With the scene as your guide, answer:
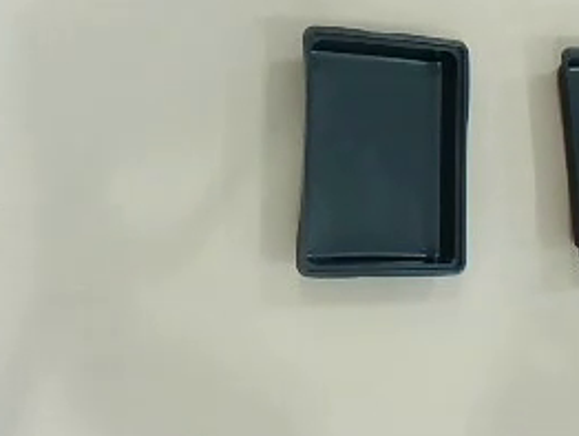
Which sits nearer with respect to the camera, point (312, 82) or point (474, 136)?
point (312, 82)

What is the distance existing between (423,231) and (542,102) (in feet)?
0.527

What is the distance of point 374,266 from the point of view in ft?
2.005

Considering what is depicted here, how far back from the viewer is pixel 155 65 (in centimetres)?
59.9

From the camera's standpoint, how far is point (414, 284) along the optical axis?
2.133ft

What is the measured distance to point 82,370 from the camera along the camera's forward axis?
0.592m

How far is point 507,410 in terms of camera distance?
673mm

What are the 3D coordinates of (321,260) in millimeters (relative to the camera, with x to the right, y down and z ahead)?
(24, 33, 623)

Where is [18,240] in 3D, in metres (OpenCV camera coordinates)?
(-0.205, 0.016, 0.580)

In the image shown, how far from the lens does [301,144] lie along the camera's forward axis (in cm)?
62.6

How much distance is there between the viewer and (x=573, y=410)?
0.688 meters

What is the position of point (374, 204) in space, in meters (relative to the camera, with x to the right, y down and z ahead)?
(0.068, -0.011, 0.639)

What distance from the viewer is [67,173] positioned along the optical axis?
23.09 inches

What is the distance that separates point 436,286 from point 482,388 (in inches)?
3.99

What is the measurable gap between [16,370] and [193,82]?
0.843ft

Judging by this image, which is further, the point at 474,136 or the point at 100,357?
the point at 474,136

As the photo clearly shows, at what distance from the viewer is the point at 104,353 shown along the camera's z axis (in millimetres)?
596

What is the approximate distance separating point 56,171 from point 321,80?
0.218 metres

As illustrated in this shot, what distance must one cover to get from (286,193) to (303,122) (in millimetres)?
57

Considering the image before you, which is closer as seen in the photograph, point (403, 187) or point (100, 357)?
point (100, 357)

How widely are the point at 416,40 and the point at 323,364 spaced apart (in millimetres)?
268
